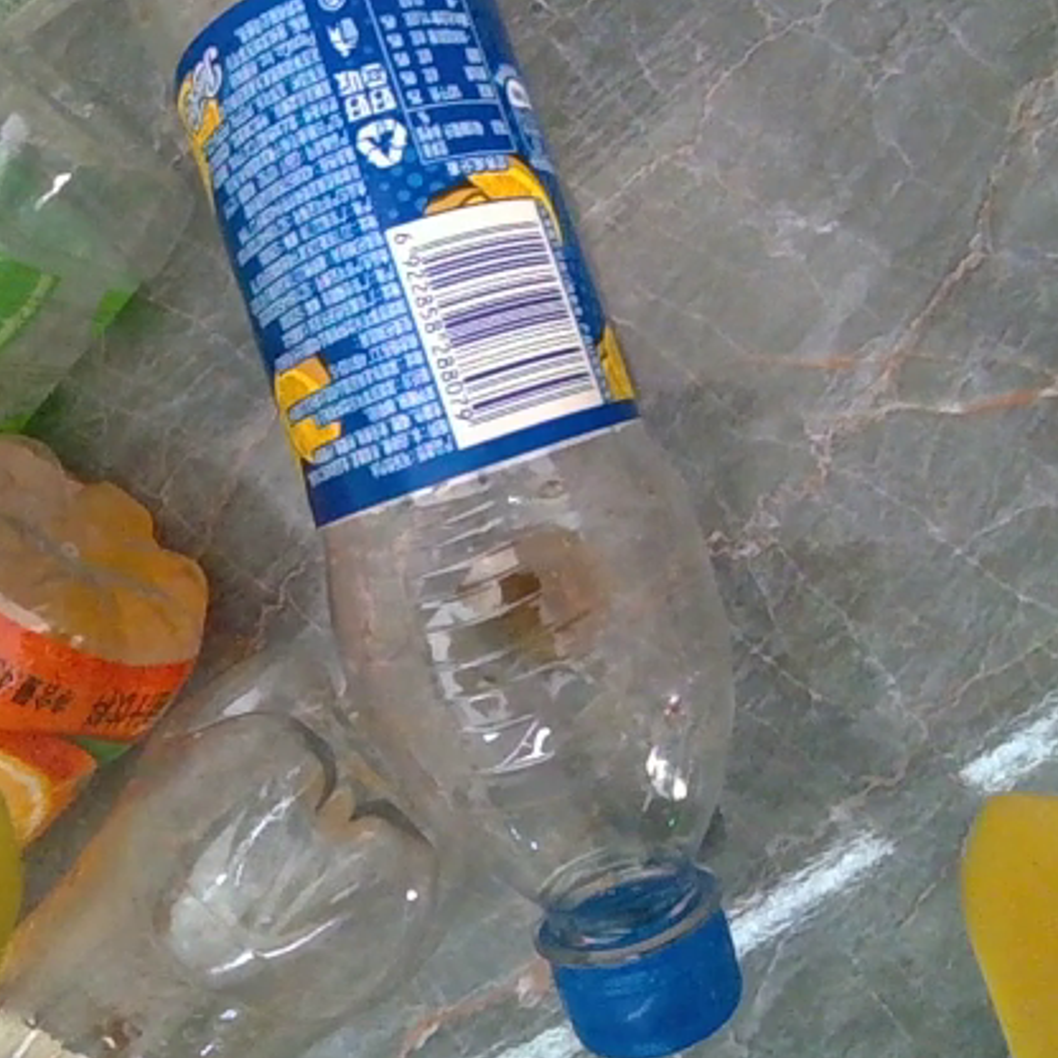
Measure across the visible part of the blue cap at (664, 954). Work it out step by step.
Physical size: about 2.9 cm
Edge pixels: (561, 997), (728, 928)
Apparent size = sqrt((728 - 561)^2 + (997 - 928)^2) = 181 px
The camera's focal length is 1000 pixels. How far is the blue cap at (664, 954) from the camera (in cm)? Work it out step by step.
Distance = focal length * physical size / apparent size = 1000 * 2.9 / 181 = 16.0 cm
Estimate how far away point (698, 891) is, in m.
0.159
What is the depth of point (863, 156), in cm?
18.5
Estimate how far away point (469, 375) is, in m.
0.141
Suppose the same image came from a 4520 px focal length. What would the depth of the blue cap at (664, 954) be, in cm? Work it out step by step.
Distance = focal length * physical size / apparent size = 4520 * 2.9 / 181 = 72.4 cm
